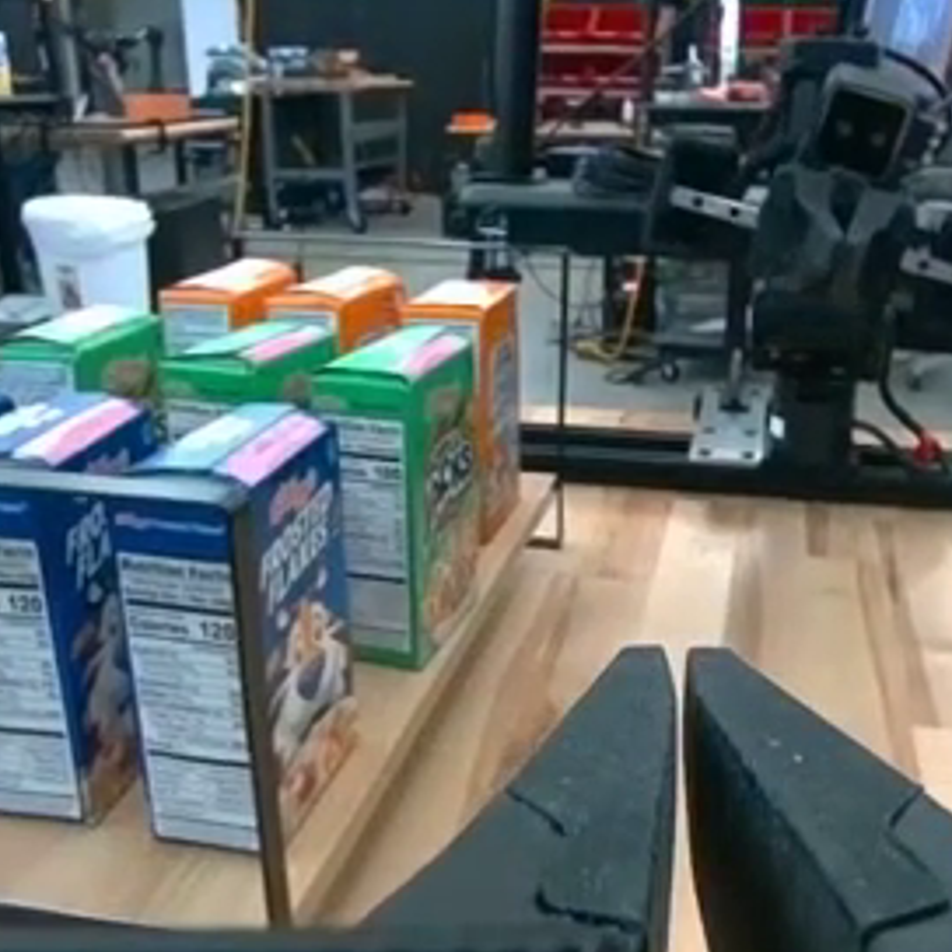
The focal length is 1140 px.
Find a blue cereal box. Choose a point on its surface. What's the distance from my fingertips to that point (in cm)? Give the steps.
Where the fingertips would meet: at (678, 695), depth ≈ 11.0 cm
Blue cereal box: at (232, 554), depth ≈ 27.2 cm
Forward = object depth − fingertip depth = 27.2 − 11.0 = 16.2 cm
Right of the fingertips ≈ -9.2 cm
Down from the fingertips ≈ -0.5 cm
Distance = √(forward² + right² + down²) = √(16.2² + (-9.2)² + (-0.5)²) = 18.6 cm
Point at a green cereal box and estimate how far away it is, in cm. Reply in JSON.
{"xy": [397, 386], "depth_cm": 42.2}
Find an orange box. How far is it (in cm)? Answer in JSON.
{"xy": [474, 306], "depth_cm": 54.6}
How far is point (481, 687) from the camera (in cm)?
53.7
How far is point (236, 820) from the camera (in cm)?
34.4
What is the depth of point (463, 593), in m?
0.505
